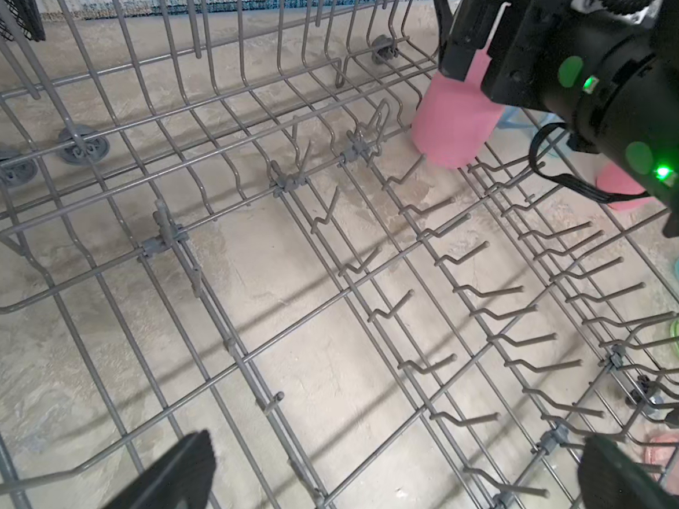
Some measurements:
Question: Is the pink cup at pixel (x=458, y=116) farther from the right or left edge of the photo?
Answer: Left

Question: Is the pink cup in the direction the gripper goes when it moves right in the camera image?
Answer: Yes

